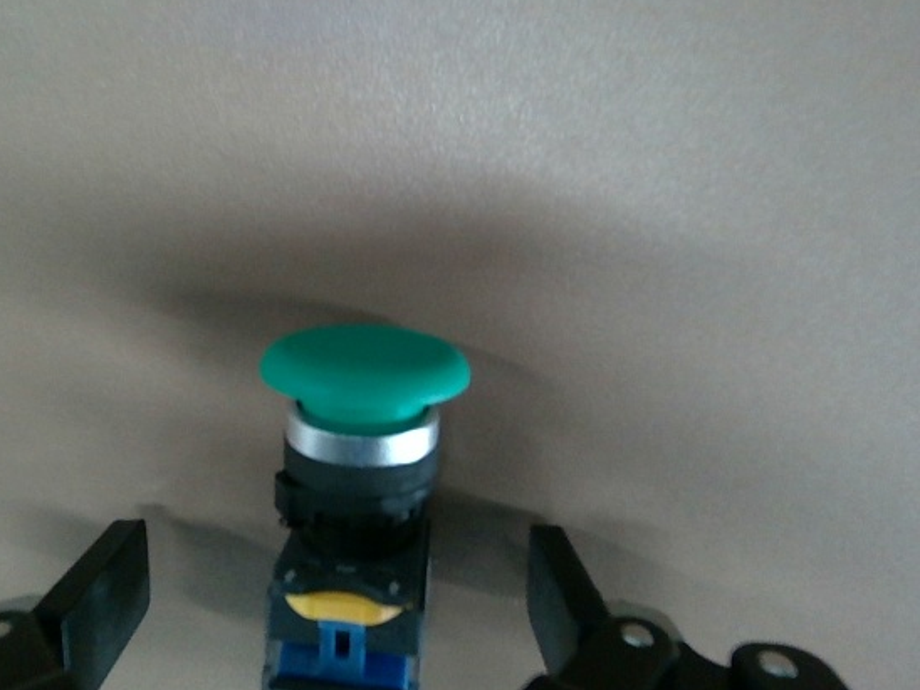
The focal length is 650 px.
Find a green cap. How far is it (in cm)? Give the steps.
Pixel: (358, 378)
Edge pixels: (264, 380), (469, 380)
Span in pixels = 469 - 264 = 205 px
Actual span ≈ 3.8 cm
Distance = focal length * actual span / span in pixels = 650 * 3.8 / 205 = 12.0 cm
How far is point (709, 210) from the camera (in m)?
0.131
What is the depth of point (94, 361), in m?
0.147
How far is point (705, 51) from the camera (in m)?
0.126
